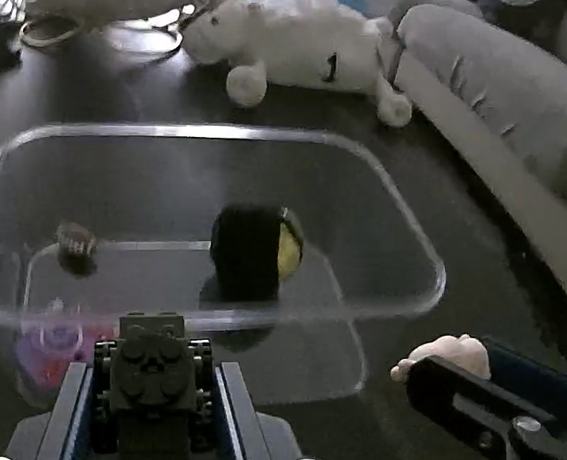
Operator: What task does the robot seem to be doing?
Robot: Sorting small objects with a container
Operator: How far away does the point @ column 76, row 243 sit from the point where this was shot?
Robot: The camera is separated from the point @ column 76, row 243 by 310 mm.
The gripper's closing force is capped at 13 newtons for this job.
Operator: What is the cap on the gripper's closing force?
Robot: The gripper's closing force is capped at 13 newtons.
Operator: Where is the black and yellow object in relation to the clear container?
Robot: The black and yellow object is in the clear container.
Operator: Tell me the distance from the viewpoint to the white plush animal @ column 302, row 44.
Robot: The depth of the white plush animal @ column 302, row 44 is 580 mm.
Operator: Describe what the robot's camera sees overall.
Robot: A clear plastic container sits on a dark surface with a few small objects in it, including a black and yellow one. A white plush animal marked with a dark number lies behind it, and a grey padded item runs along the right side. Dark gripper parts show at the bottom, near a small pale object.
